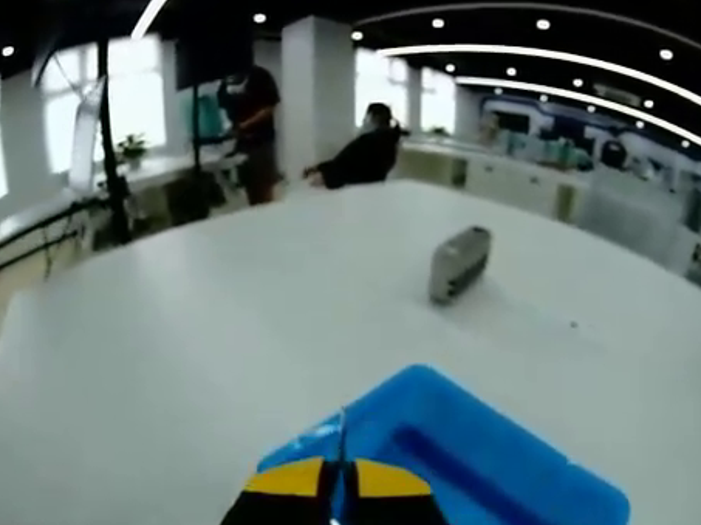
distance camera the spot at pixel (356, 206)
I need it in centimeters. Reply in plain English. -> The spot at pixel (356, 206) appears at a camera distance of 74.7 cm.
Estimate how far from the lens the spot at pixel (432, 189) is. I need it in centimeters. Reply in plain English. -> The depth of the spot at pixel (432, 189) is 96.8 cm.
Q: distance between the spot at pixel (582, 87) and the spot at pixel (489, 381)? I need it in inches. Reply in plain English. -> As the crow flies, the spot at pixel (582, 87) to the spot at pixel (489, 381) is 209.8 in.
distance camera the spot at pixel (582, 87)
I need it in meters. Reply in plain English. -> The distance between the lens and the spot at pixel (582, 87) is 3.420 m.
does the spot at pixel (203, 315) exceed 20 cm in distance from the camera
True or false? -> True
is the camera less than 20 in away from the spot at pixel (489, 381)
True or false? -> True
